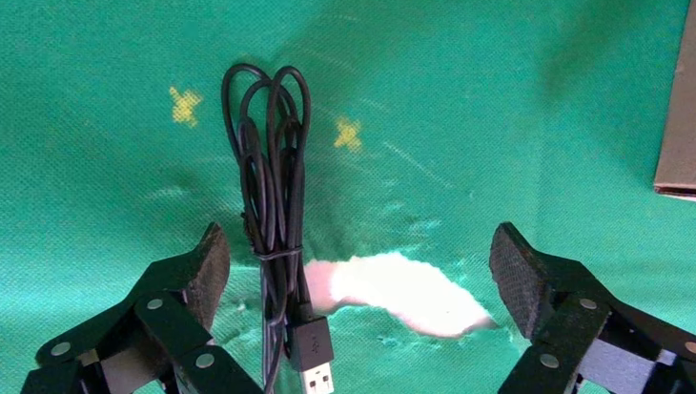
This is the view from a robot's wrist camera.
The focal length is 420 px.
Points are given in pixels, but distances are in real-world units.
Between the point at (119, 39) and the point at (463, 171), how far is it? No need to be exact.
15 centimeters.

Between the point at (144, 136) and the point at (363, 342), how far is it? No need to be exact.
12 centimeters.

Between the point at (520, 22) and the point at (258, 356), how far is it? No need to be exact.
18 centimeters.

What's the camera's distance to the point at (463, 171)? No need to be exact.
19 centimeters.

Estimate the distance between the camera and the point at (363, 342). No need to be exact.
18 centimeters.

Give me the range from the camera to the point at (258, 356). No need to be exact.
17 centimeters.

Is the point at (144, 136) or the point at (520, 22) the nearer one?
The point at (144, 136).

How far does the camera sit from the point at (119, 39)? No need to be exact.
15 centimeters.

